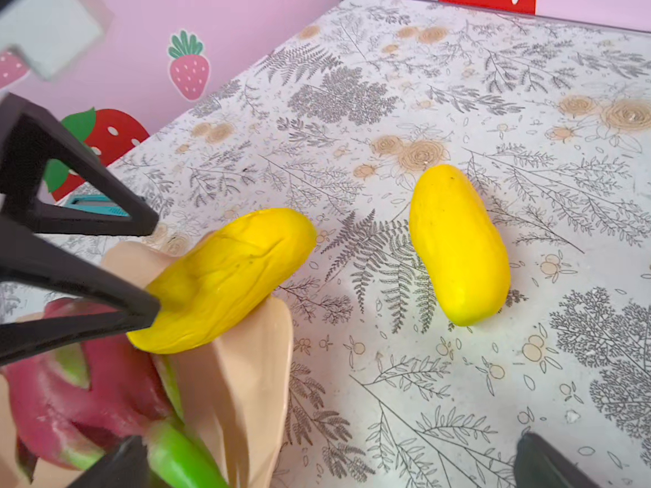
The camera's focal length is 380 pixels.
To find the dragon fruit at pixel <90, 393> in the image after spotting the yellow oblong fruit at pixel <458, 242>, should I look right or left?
left

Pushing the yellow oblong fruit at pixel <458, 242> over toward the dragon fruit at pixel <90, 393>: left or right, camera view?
left

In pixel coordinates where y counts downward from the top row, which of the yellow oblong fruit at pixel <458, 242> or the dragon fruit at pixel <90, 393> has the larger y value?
the dragon fruit

